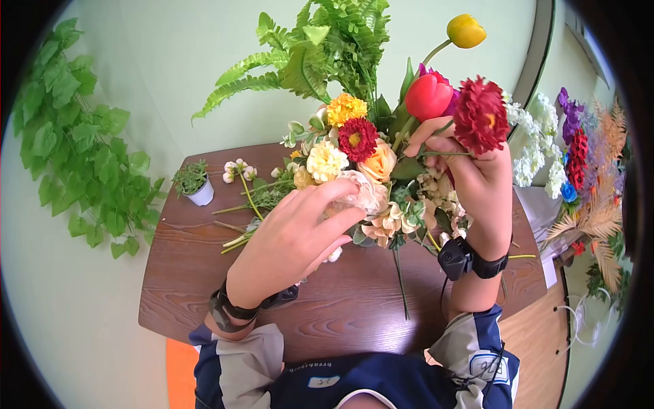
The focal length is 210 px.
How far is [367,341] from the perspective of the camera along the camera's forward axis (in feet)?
1.100

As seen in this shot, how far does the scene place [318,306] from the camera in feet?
1.229

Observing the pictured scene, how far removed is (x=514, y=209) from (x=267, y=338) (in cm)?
75.6

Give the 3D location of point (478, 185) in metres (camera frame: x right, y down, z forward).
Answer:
(0.123, -0.018, 0.126)

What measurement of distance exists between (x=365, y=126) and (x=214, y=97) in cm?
14.9

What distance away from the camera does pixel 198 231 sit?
1.585 ft

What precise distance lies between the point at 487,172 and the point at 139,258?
42.21 inches

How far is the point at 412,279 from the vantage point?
0.388 m

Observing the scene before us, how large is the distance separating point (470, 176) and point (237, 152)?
0.653m

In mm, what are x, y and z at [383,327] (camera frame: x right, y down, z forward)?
(124, 230, 346)

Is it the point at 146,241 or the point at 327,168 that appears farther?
the point at 146,241

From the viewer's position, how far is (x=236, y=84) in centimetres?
17.0

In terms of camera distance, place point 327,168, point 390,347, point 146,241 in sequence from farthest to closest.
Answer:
point 146,241 > point 390,347 > point 327,168

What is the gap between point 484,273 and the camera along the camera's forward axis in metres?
0.175

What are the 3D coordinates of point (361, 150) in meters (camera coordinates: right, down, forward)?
(0.040, -0.054, 0.188)

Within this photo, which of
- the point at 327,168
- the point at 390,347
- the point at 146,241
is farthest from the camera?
the point at 146,241

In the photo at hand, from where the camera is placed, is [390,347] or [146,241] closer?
[390,347]

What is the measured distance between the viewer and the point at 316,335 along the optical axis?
34.7 cm

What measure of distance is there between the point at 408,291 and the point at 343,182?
0.318m

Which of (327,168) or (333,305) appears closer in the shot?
(327,168)

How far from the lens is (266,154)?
615 mm

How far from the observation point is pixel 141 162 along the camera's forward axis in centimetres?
45.2

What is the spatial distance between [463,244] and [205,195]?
56.3 cm
